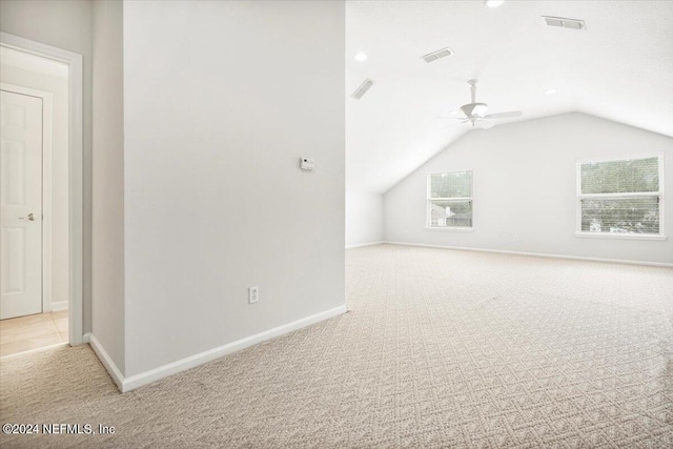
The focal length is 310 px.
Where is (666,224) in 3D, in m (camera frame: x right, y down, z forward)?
(5.50, 0.00, 5.25)

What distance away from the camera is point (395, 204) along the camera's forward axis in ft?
28.3

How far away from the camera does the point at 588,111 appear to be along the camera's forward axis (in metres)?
5.68

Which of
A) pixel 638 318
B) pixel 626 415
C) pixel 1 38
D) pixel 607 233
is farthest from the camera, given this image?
pixel 607 233

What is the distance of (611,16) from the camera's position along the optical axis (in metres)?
2.62

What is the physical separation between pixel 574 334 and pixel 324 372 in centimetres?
198

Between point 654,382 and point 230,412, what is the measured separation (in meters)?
2.26

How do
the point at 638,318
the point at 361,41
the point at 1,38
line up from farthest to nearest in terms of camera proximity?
the point at 361,41, the point at 638,318, the point at 1,38

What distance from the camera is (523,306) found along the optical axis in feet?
10.3

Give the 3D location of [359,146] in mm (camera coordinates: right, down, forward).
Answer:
(432, -1489, 6016)

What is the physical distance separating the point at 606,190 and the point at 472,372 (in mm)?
5925

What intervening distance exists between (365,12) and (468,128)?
16.4 feet

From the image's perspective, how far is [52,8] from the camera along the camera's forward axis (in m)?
2.10

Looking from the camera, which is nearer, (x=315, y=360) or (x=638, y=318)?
(x=315, y=360)

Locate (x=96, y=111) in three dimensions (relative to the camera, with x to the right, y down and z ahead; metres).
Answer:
(-1.65, -0.77, 2.15)

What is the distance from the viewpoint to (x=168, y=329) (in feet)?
5.90

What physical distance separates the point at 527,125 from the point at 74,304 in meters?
7.72

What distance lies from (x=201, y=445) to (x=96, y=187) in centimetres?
181

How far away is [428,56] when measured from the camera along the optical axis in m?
3.78

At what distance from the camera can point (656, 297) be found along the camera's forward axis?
343 cm

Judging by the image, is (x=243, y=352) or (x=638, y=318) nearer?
(x=243, y=352)

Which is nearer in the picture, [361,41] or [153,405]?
[153,405]

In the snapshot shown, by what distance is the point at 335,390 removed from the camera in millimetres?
1673
